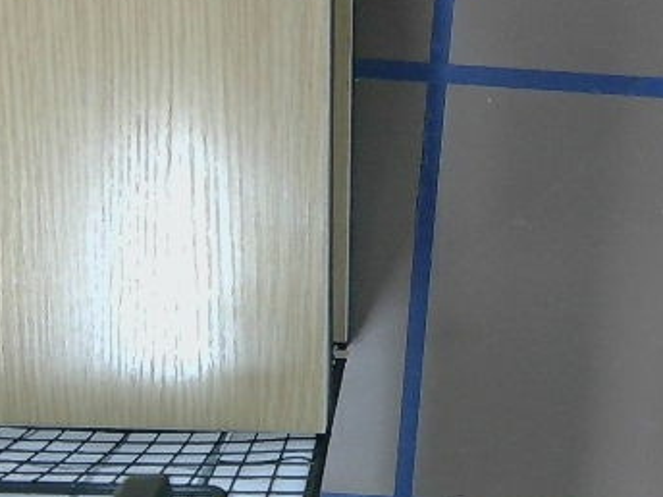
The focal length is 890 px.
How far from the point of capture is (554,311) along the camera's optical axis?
1.553ft

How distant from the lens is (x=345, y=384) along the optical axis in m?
0.48

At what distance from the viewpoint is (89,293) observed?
432mm

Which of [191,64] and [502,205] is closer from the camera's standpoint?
[191,64]

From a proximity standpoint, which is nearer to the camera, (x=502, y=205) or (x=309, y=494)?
(x=309, y=494)

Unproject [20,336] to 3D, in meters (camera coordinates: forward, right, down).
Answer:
(0.437, -0.150, 0.043)

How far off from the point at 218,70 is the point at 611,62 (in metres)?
0.20

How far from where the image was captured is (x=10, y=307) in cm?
43.5

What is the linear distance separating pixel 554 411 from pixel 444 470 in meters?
0.07

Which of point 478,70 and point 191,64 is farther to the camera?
point 478,70

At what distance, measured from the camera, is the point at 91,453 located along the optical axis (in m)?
0.43

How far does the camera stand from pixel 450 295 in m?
0.47

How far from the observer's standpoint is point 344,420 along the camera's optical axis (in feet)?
1.57

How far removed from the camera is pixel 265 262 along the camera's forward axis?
44.1 centimetres

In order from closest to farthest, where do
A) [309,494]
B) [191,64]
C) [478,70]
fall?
[309,494], [191,64], [478,70]

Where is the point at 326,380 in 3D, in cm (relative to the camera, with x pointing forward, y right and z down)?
(45.7, -0.2, 6.8)

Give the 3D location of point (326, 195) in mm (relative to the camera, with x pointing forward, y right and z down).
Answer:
(440, -2, -26)

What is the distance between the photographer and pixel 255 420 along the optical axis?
18.04 inches

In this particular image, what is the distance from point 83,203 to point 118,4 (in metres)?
0.09

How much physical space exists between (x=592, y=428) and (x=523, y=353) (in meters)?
0.06

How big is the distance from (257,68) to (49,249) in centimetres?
13.1

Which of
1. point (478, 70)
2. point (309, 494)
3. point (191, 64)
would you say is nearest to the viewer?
point (309, 494)

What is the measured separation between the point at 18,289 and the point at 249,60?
6.12 inches
